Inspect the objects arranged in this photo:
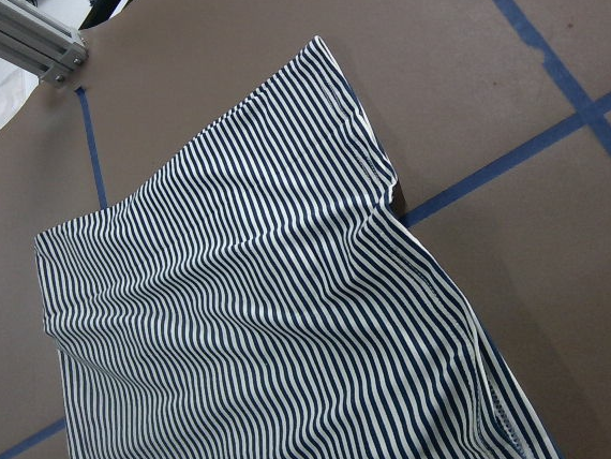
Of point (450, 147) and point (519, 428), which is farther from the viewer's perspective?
point (450, 147)

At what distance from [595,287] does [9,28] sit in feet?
1.890

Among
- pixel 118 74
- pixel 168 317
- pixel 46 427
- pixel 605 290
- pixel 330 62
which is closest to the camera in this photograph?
pixel 605 290

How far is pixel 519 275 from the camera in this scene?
0.944ft

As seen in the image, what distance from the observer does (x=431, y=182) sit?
331mm

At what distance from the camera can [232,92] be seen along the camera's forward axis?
0.450m

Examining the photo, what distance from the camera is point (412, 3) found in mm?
370

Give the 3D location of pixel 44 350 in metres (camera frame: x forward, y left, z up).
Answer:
(0.505, 0.261, -0.121)

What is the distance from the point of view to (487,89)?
1.060ft

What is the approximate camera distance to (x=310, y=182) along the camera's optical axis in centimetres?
38.1

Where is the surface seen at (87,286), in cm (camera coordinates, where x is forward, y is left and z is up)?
(49.2, 21.3, -5.6)

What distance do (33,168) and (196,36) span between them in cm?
26.4

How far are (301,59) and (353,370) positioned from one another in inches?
9.81

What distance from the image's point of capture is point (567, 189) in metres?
0.283

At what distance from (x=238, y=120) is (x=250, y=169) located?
50mm

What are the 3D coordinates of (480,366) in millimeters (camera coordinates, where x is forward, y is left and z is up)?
(268, -96, -75)

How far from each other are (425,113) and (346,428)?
217mm

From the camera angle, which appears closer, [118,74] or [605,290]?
[605,290]

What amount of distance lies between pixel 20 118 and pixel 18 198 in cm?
11.4

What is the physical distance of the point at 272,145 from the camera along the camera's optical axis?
407 mm

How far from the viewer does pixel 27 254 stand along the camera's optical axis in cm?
56.0

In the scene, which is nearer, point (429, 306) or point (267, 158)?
point (429, 306)

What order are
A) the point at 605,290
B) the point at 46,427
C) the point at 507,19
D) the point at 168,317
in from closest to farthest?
the point at 605,290 < the point at 507,19 < the point at 168,317 < the point at 46,427
